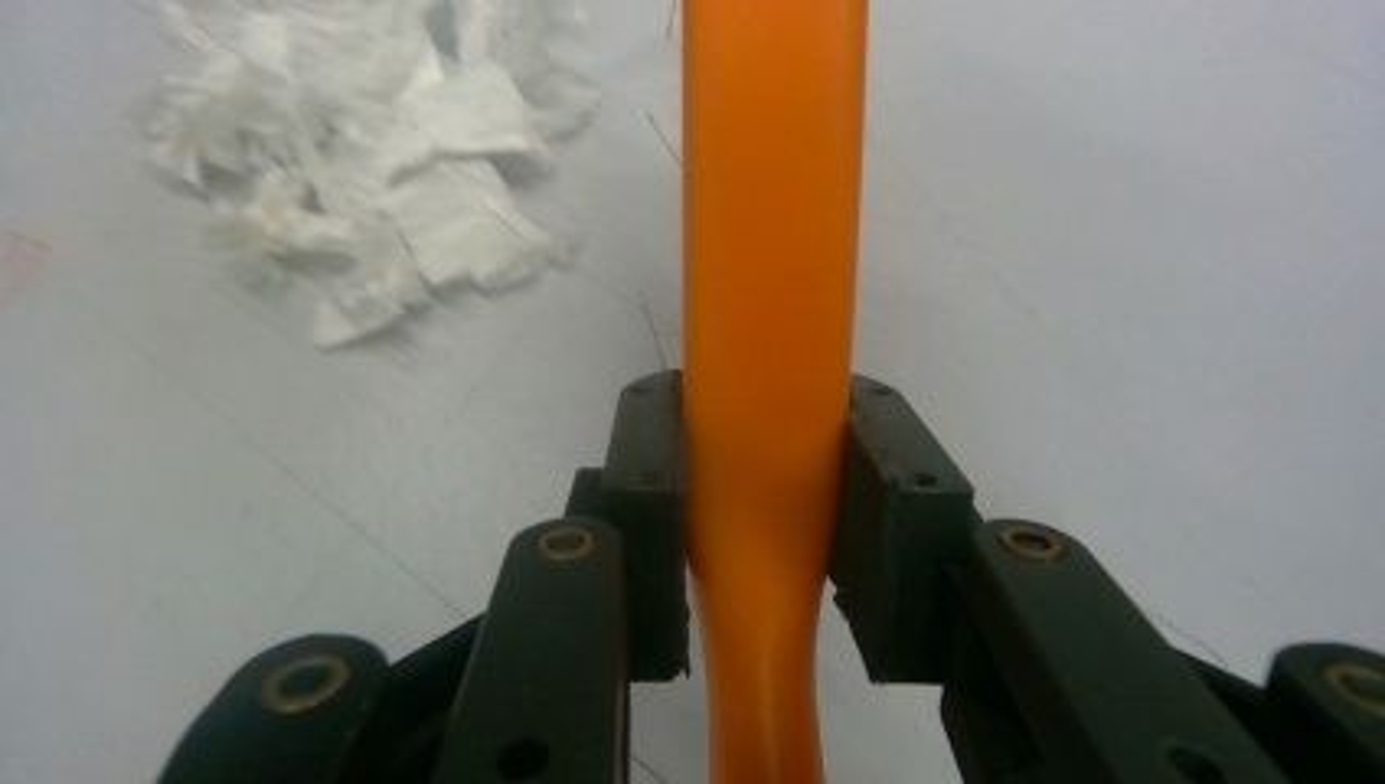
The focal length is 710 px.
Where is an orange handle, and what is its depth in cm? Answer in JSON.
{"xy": [775, 50], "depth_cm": 8.0}
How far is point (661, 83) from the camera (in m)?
0.226
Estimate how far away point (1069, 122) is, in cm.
21.1
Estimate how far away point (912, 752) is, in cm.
15.5
